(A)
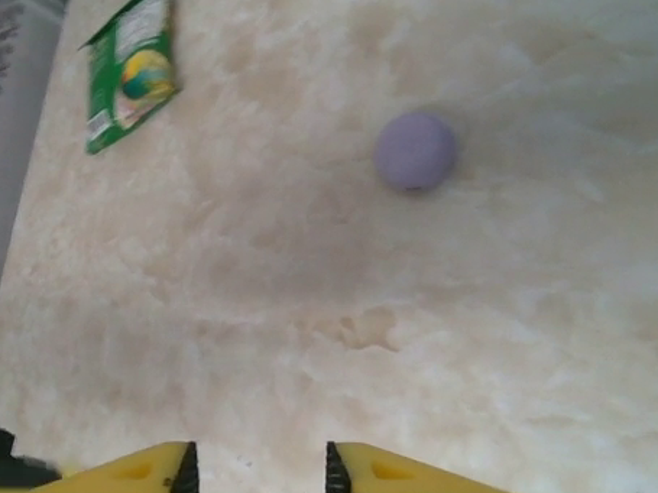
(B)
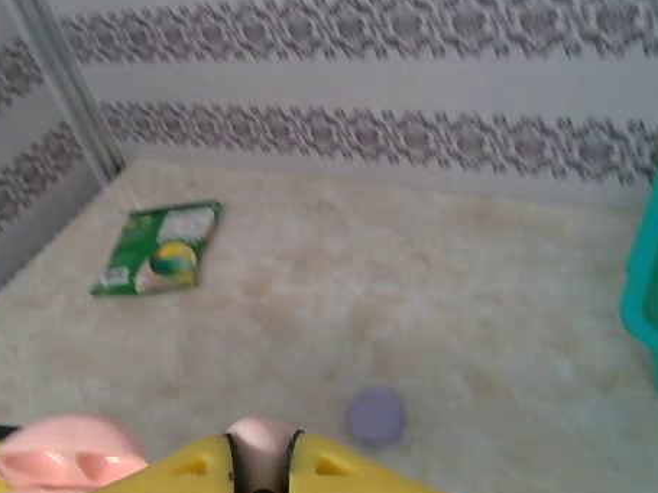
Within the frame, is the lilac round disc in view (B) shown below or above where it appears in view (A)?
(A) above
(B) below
(B)
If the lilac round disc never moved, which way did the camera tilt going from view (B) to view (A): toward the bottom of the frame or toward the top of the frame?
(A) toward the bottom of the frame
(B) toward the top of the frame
(A)
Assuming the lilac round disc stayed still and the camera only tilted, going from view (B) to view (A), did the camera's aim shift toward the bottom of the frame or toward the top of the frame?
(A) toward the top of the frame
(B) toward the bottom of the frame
(B)
